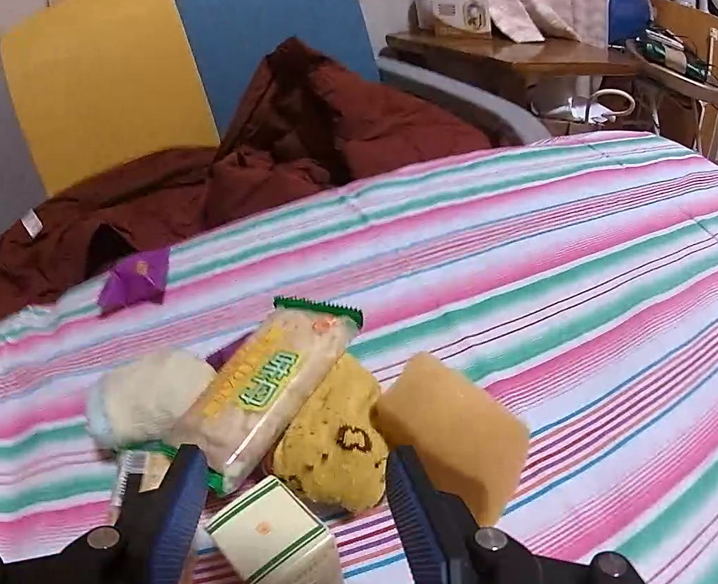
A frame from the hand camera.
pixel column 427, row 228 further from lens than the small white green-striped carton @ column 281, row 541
Yes.
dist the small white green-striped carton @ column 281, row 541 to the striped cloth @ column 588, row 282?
~11.2 in.
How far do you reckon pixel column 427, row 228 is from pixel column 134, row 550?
~13.0 in.
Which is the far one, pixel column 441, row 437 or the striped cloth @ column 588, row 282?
The striped cloth @ column 588, row 282.
